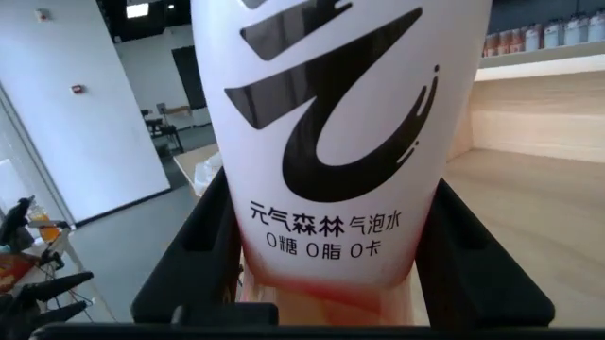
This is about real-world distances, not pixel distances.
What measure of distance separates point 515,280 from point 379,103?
0.175 feet

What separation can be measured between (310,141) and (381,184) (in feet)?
0.064

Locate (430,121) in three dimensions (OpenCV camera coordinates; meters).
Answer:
(0.027, -0.011, 0.065)

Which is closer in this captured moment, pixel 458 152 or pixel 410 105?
pixel 410 105

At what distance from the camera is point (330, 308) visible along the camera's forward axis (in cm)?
9.0

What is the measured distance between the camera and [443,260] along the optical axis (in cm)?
8.4

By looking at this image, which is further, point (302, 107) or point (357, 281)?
point (357, 281)

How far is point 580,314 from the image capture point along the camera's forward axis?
0.851 ft

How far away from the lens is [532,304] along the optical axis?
0.221ft

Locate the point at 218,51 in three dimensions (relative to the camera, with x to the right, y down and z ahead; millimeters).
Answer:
(-17, -24, 62)

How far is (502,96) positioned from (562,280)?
0.376m

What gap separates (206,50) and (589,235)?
17.04 inches

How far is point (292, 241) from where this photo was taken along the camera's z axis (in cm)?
7.9

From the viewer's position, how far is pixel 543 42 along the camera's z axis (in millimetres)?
1630

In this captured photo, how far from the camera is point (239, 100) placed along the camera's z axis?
2.54 inches

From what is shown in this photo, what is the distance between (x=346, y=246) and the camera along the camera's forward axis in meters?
0.078

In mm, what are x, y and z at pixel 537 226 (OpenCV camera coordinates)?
(275, 63, 366)

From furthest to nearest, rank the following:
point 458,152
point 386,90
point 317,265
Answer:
point 458,152, point 317,265, point 386,90

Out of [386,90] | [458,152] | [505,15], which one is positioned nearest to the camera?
[386,90]

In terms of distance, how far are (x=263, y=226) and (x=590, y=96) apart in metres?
0.575

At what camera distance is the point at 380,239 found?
7.9cm

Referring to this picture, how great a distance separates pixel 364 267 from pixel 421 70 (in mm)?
51
